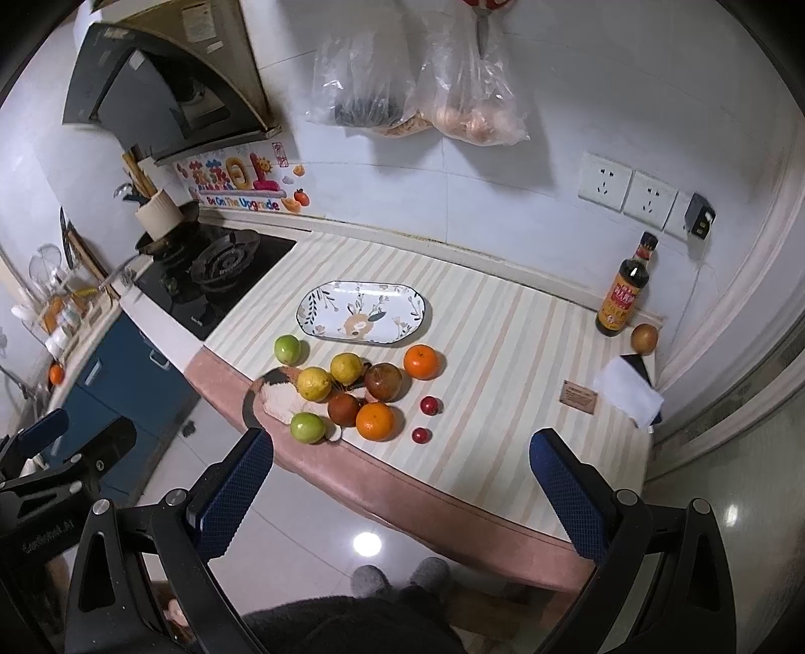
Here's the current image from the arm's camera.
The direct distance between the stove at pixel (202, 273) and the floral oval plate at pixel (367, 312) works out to 56.6 centimetres.
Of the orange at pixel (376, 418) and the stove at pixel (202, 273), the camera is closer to the orange.
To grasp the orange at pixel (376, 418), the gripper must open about 6.1 centimetres.
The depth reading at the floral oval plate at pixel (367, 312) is 64.8 centimetres.
